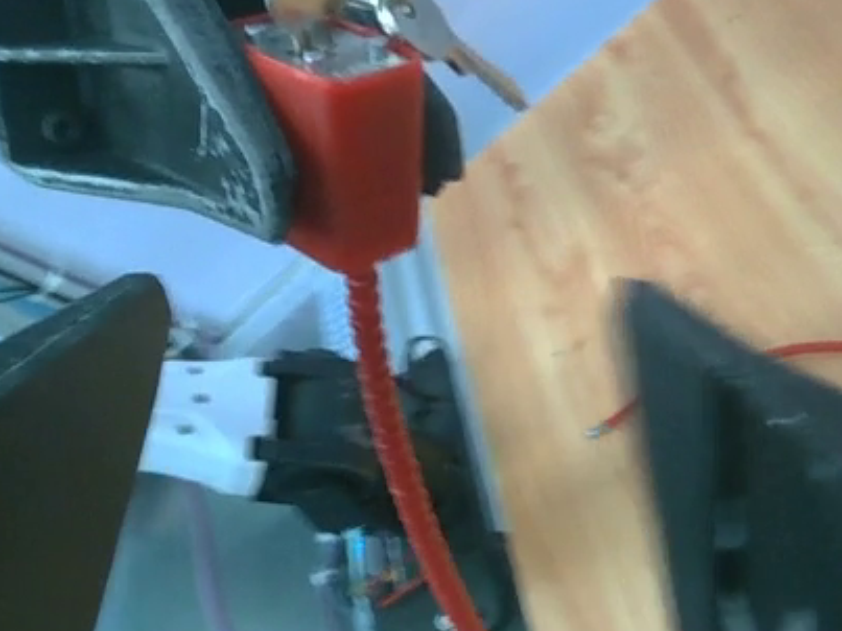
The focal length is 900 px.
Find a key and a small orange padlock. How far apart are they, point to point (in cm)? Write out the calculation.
Key: pixel (410, 17), depth ≈ 13.0 cm
Small orange padlock: pixel (343, 84), depth ≈ 11.9 cm
Gap in the image plane ≈ 1.4 cm
Depth gap = 13.0 - 11.9 = 1.1 cm
Distance = √(gap in the image plane² + depth gap²) = √(1.4² + 1.1²) = 1.8 cm
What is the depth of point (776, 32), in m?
0.563
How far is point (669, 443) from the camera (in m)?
0.122
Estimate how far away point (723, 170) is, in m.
0.542
